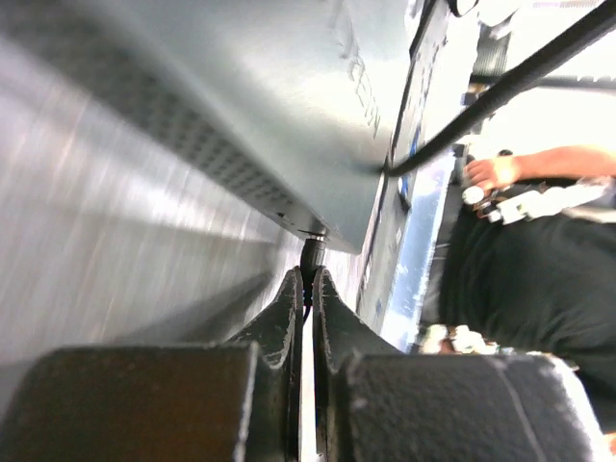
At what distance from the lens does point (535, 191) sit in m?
0.926

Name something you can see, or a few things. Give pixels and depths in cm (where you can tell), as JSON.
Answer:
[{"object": "small dark plug", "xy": [310, 252], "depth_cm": 14.1}, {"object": "black cable", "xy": [500, 89]}]

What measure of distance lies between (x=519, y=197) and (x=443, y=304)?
324 millimetres

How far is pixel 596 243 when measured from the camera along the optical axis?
0.829 metres

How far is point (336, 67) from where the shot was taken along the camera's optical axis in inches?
4.40

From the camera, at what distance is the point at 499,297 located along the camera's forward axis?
0.873 metres

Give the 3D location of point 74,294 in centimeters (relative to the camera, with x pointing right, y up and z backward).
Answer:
(-4.7, -1.2, -7.3)

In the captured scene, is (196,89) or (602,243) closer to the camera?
(196,89)

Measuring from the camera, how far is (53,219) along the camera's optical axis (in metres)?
0.067

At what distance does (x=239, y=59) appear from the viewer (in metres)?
0.072

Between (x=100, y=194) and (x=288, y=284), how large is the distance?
68 mm

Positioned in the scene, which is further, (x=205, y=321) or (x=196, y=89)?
(x=205, y=321)

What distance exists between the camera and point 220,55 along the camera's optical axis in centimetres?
6.8

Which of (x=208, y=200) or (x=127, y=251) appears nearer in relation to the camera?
(x=127, y=251)

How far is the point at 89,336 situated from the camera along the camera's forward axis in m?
0.078

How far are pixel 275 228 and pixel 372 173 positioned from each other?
0.160 ft

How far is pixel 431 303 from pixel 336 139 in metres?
0.912

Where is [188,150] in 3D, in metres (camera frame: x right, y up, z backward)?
(-0.029, 0.019, -0.087)
